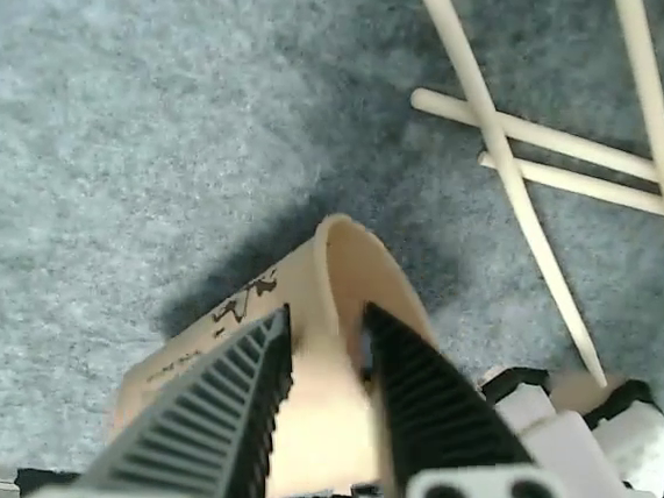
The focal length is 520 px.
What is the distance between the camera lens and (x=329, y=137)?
155 millimetres

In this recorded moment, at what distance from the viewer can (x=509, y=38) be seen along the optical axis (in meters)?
0.15

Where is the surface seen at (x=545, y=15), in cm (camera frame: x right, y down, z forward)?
(5.9, -6.4, 14.6)

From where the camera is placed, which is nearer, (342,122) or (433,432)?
(433,432)

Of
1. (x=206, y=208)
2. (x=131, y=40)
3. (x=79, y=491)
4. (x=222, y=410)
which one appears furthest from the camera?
(x=206, y=208)

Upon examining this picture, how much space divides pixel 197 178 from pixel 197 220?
1.4 centimetres

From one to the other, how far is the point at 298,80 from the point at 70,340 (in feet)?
0.38

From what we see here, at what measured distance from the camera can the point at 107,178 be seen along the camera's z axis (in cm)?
15.5

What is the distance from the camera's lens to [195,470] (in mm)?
83

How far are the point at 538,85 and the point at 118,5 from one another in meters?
0.12

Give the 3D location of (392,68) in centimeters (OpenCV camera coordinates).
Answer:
(1.7, -5.0, 14.8)

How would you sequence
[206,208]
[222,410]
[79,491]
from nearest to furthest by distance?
[79,491], [222,410], [206,208]

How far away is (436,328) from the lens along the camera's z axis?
0.634 feet

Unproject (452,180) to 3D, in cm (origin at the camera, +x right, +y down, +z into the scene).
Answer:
(3.8, -2.2, 16.6)

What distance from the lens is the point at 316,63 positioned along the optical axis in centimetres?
14.5

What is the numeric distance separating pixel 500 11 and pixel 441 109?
0.097ft

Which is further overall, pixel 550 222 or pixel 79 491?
pixel 550 222

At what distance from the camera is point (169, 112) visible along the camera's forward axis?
14.8 cm

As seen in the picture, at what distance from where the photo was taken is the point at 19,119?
14.5 cm

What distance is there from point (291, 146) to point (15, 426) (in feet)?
0.49

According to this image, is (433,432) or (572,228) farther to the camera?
(572,228)

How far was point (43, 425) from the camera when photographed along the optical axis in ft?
0.65

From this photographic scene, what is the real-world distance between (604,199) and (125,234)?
0.508 ft
